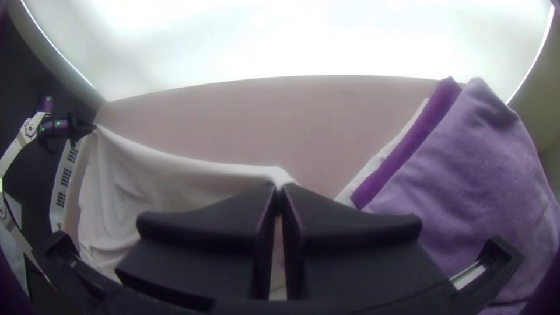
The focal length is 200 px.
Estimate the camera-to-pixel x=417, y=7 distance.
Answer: ~259 mm
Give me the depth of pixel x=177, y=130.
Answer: ~350 mm
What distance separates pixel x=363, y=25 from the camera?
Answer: ~337 mm
